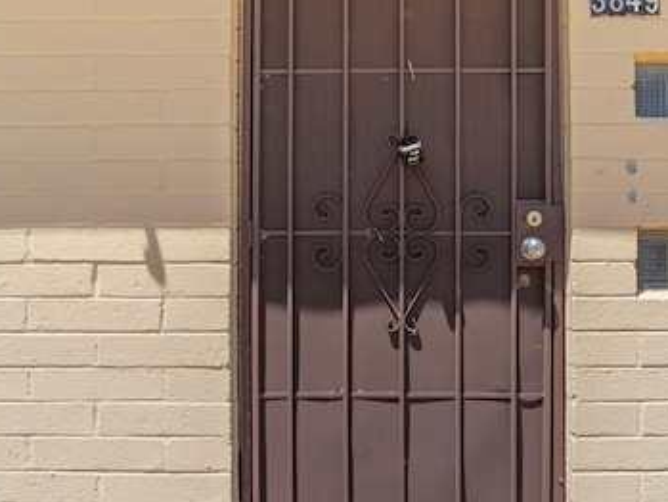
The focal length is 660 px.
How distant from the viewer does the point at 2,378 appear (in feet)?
9.43

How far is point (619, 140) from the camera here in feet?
8.22

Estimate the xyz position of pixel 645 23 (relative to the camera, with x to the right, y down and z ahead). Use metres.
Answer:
(1.25, -0.91, 2.51)

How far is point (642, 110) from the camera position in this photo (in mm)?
2570

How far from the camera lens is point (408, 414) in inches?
107

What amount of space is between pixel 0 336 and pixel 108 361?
17.3 inches

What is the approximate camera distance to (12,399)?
113 inches

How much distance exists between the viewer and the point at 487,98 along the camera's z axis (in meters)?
2.70

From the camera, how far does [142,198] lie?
2804mm

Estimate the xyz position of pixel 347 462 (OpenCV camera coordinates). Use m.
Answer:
(0.06, 0.88, 2.75)

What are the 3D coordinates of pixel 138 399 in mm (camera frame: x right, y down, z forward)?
(-771, 600, 2796)

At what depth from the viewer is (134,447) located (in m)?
2.80

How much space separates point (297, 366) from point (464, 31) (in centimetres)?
156

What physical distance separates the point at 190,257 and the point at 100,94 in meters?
0.74

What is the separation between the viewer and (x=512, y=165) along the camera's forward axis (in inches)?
105

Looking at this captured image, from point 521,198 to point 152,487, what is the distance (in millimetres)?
1910

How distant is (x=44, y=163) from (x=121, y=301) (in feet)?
2.07

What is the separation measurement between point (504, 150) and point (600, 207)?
1.51 feet
